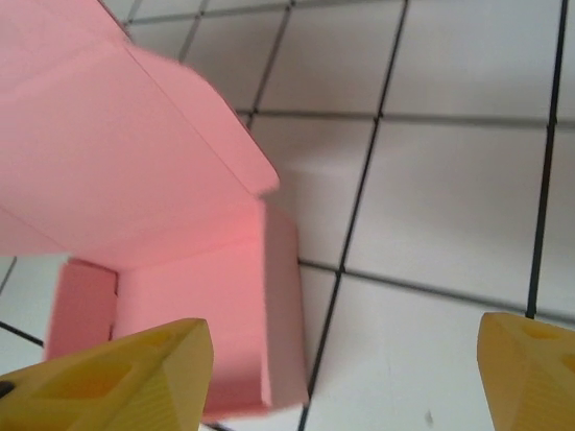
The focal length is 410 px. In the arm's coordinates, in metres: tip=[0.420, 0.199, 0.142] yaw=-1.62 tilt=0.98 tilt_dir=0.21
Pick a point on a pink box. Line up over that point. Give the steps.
Pink box: at (133, 171)
Where the gripper would land: (438, 365)
Gap right in the image ≈ -0.127 m
Gap up in the image ≈ 0.090 m
Image right, in the arm's axes = (cos(yaw), sin(yaw)) = (cos(-1.62), sin(-1.62)) = (-0.049, -0.999)
Image up, in the arm's axes = (-sin(yaw), cos(yaw)) = (0.999, -0.049)
Move = gap right × image right + gap up × image up = -0.127 × (-0.049, -0.999) + 0.090 × (0.999, -0.049) = (0.096, 0.122) m
New position = tip + move = (0.420, 0.199) + (0.096, 0.122) = (0.516, 0.321) m
Length of the move = √(0.096² + 0.122²) = 0.155 m
Already lined up (within 0.02 m)? 0.155 ≥ 0.02, so no
